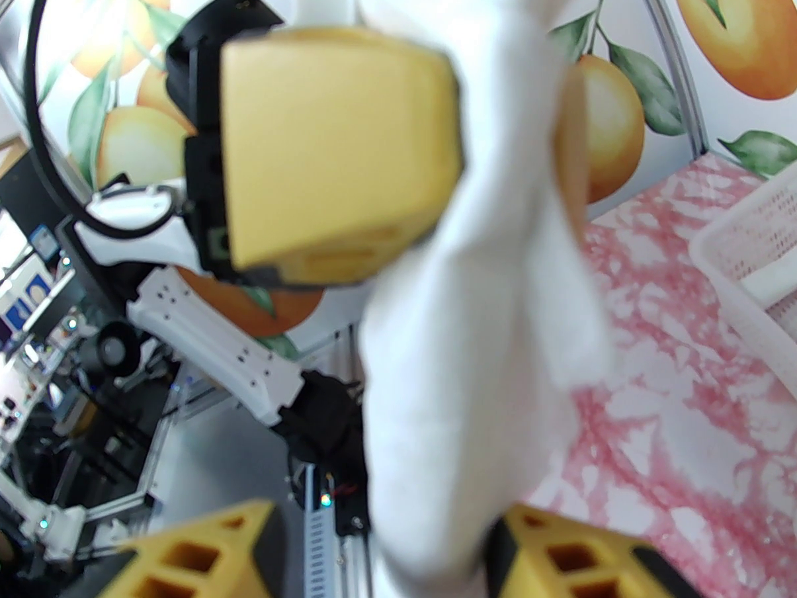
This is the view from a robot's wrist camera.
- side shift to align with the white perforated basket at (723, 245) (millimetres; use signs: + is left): -349
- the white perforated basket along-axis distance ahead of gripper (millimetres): 281
